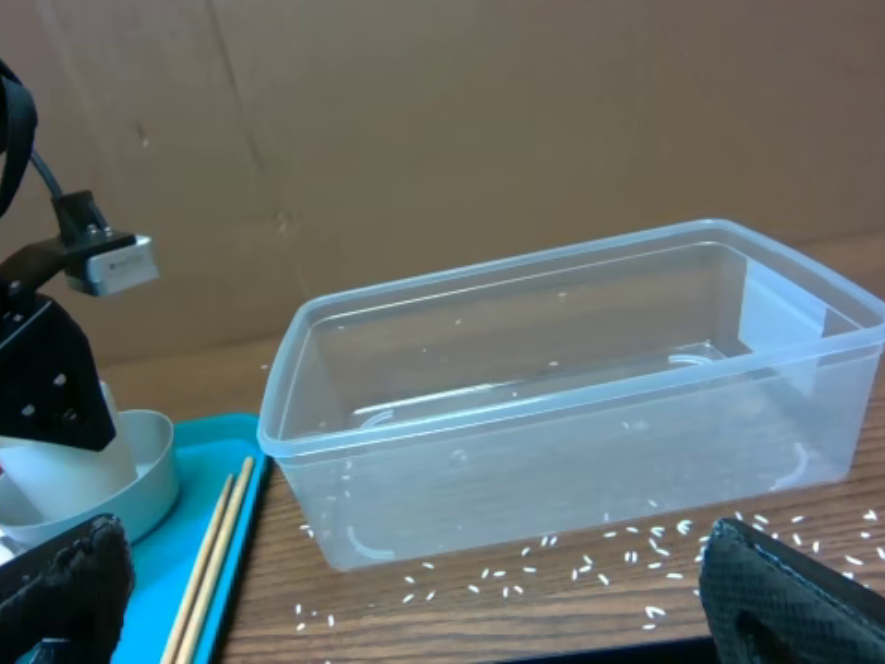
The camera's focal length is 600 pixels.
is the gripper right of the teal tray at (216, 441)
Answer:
yes
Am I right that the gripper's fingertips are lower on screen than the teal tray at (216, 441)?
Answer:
yes
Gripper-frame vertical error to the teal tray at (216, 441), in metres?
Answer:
0.210 down
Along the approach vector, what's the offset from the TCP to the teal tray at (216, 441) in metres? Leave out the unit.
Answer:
0.326
